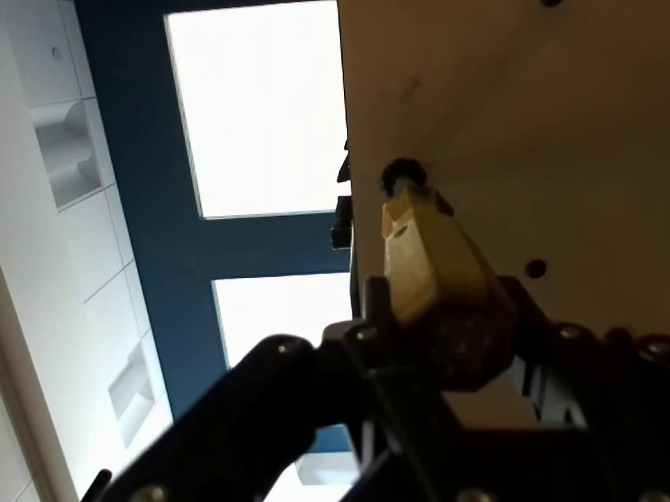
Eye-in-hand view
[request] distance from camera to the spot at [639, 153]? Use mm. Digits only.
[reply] 320
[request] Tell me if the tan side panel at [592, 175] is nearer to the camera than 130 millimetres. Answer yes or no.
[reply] No.
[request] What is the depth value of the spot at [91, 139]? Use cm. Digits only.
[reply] 340.7
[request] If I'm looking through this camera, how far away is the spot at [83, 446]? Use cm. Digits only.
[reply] 319.3
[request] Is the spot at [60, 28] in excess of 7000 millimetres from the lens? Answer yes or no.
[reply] No.
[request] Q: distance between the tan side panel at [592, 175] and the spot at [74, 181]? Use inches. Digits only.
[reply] 134.0
